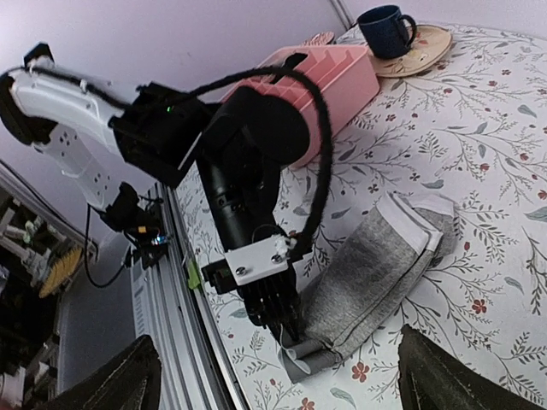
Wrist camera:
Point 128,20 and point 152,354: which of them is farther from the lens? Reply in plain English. Point 128,20 sits farther back.
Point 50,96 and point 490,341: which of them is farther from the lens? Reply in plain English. Point 50,96 sits farther back.
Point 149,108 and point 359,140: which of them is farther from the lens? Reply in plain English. Point 359,140 sits farther back.
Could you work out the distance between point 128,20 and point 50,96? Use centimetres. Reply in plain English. Roughly 46.7 cm in a straight line.
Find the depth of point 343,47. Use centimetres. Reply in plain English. Maybe 45.4 cm.
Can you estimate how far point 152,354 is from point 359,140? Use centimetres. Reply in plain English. Roughly 39.7 cm.
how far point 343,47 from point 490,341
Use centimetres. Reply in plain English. roughly 48.0 cm
